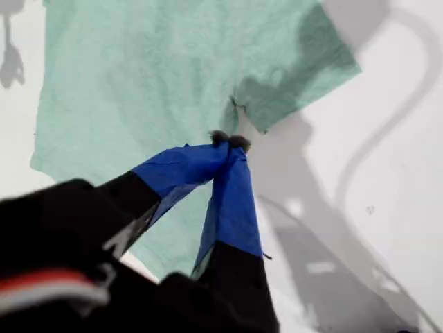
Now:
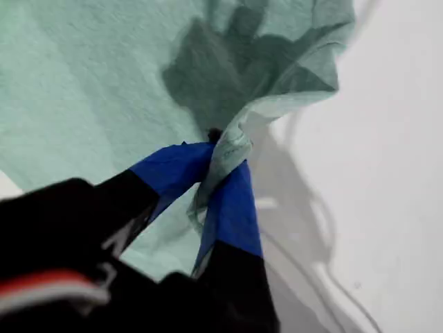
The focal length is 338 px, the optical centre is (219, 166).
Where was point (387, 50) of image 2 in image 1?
out of view
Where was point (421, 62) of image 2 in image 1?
out of view
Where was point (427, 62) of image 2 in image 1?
out of view
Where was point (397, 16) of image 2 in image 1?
out of view
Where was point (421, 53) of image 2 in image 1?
out of view
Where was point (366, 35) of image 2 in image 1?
out of view
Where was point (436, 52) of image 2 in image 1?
out of view
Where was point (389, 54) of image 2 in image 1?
out of view
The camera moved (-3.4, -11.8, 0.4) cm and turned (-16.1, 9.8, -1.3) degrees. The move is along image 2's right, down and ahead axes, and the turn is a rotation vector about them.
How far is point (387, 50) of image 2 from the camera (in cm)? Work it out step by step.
In image 1: out of view, so can't triangulate
Depth ≈ 19.8 cm
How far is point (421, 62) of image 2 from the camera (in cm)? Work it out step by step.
In image 1: out of view, so can't triangulate
Depth ≈ 19.5 cm
